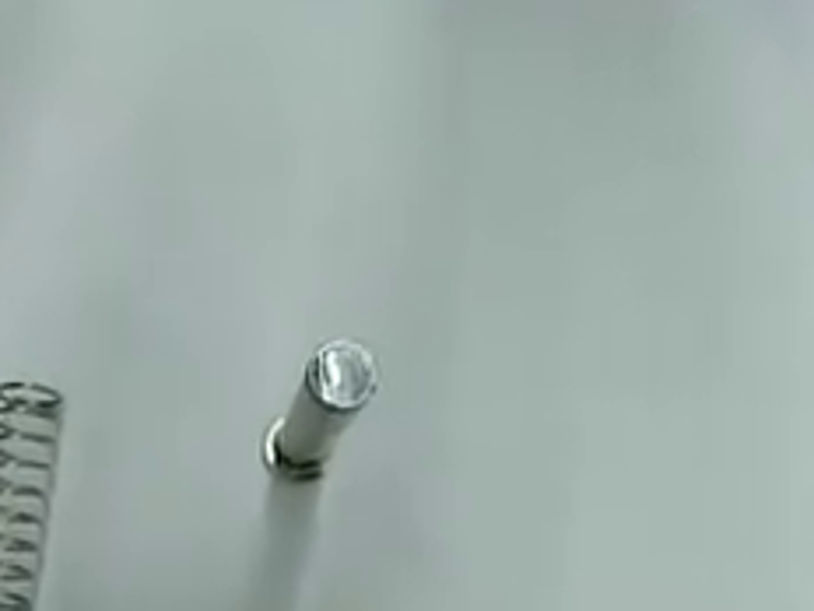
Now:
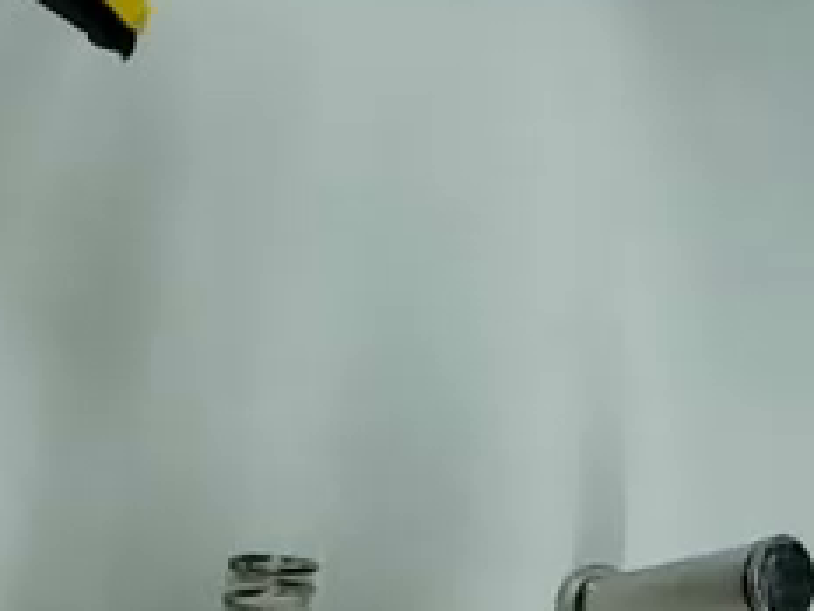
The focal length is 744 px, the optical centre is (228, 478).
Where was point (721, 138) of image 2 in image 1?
[529, 76]
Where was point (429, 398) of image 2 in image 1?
[199, 280]
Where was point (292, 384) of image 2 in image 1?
[91, 269]
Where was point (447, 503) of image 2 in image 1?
[204, 360]
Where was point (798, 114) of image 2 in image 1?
[629, 57]
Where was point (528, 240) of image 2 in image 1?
[307, 159]
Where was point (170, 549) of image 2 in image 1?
out of view
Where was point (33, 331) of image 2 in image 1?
out of view
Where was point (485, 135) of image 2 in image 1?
[287, 77]
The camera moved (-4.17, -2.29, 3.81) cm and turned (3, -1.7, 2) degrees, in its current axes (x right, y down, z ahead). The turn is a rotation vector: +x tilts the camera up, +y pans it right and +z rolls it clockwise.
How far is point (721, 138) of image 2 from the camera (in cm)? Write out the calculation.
Same point in image 1: (529, 76)
Lens distortion: too large to triangulate
Depth by eye ≈ 15.6 cm
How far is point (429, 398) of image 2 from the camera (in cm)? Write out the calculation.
Same point in image 1: (199, 280)
Lens distortion: small
Corrected for the turn = (199, 280) rotated by (-3, 1.7, -2) degrees = (215, 322)
Shift in x = 215 - 429 = -214 px
Pixels from centre = 215 - 228 = -13 px
Depth = (focal length × move right - pixels from centre × move ahead) / shift = (744 × (-4.17) - (-13) × 3.81) / (-214) = (-3102.48 - (-49.53)) / (-214) = -3052.95 / (-214) = 14.3 cm
